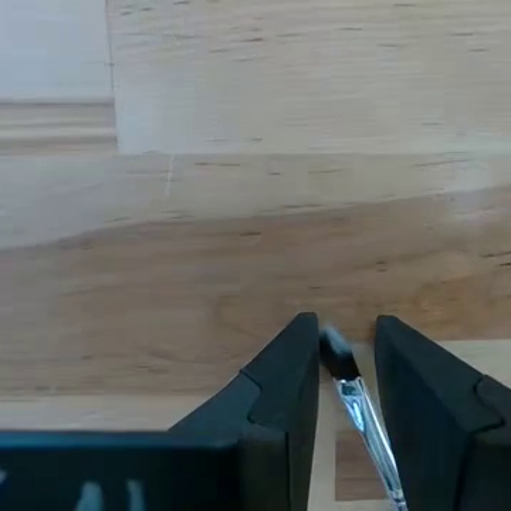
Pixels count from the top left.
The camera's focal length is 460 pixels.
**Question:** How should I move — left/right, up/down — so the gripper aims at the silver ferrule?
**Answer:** Shift 0.1 cm left and 0.7 cm down.

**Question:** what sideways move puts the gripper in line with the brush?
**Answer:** Looks like 0.4 cm left.

